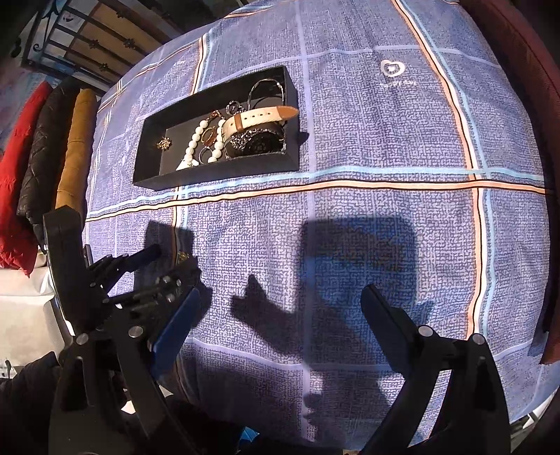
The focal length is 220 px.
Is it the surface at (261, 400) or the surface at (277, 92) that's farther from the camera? surface at (277, 92)
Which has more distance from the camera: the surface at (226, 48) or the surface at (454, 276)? surface at (226, 48)
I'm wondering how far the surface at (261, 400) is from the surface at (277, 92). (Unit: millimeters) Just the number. 314
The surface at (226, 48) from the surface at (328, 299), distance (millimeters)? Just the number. 348
